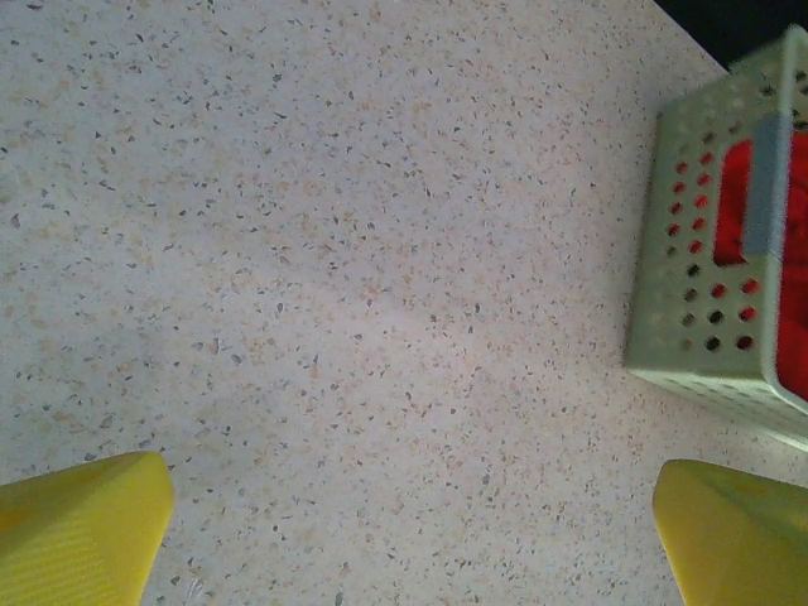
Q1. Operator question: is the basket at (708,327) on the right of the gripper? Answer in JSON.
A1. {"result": true}

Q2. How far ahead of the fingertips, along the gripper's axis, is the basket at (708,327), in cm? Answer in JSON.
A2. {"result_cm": 15.5}

